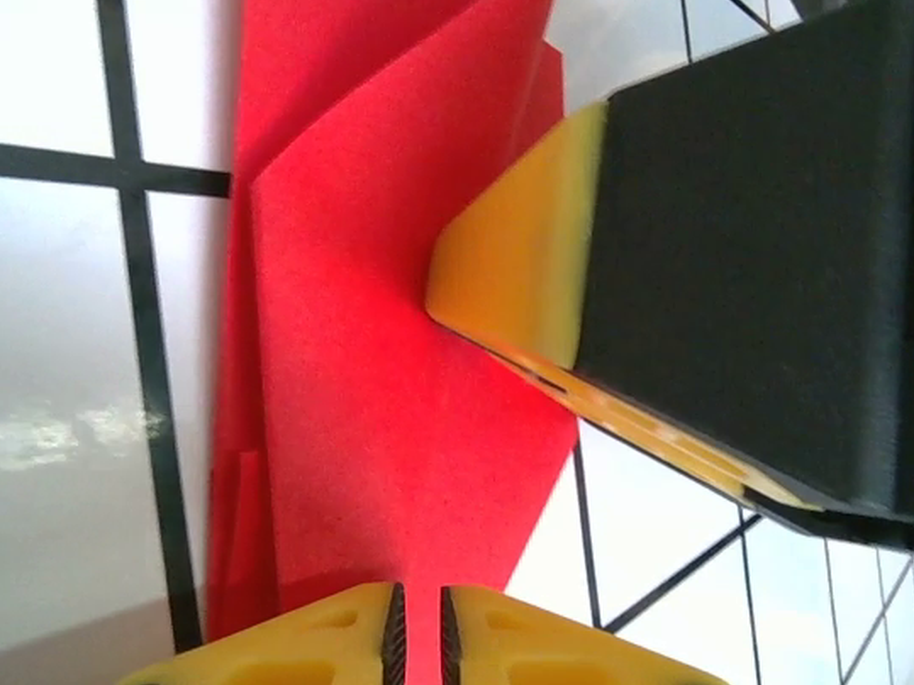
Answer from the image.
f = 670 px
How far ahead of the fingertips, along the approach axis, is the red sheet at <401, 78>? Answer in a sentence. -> Along where the gripper points, the separation between its tips and the red sheet at <401, 78> is 6.0 cm.
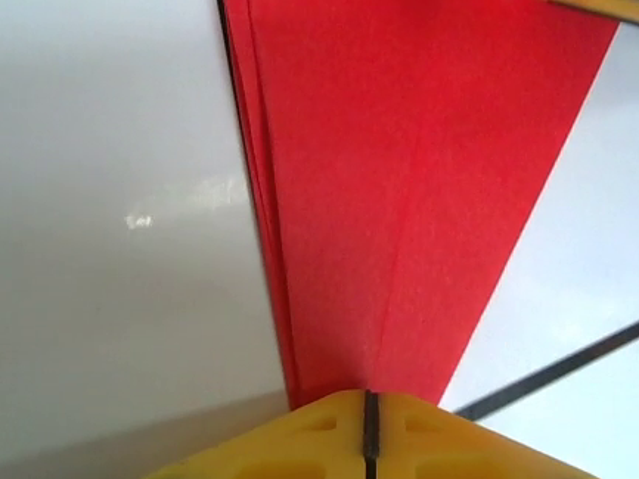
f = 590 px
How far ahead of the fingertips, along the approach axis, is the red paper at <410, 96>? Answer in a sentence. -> Along where the gripper points, the separation between its tips and the red paper at <410, 96> is 3.0 cm.
